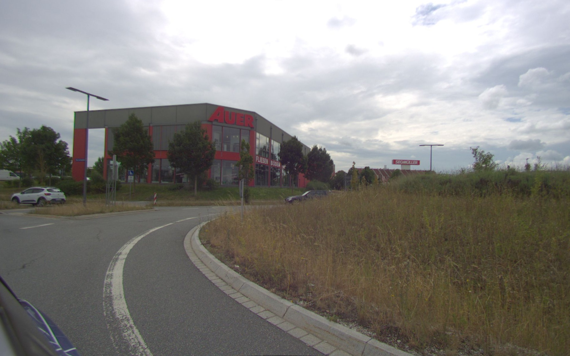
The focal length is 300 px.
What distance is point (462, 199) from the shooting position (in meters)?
7.50

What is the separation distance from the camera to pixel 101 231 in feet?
32.0

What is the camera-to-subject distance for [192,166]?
31109mm

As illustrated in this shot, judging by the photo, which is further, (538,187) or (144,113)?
(144,113)

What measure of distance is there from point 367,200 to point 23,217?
1702 centimetres

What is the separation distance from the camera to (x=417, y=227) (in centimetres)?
603

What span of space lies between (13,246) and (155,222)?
5214mm

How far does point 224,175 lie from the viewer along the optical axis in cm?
4110

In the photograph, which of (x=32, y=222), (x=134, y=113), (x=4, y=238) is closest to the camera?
(x=4, y=238)

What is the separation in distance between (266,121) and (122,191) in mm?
23197

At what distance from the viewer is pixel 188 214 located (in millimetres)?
16304

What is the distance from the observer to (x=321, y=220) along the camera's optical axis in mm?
7896

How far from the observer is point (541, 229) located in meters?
4.51

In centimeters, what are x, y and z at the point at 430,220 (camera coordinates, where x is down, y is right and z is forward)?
(92, 323, 637)

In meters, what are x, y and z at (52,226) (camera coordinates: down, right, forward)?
(1.80, -8.49, 11.02)

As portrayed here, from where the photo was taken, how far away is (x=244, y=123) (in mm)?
42256

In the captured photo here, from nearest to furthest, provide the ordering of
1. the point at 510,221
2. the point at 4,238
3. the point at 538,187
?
the point at 510,221 → the point at 538,187 → the point at 4,238

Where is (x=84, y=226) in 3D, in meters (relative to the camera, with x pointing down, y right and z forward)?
(1.80, -7.33, 11.05)

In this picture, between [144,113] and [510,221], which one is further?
[144,113]

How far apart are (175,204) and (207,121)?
16.5 metres

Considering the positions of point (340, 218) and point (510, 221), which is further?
point (340, 218)

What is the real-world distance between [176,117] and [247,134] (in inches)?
535

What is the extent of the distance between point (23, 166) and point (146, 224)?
39054mm
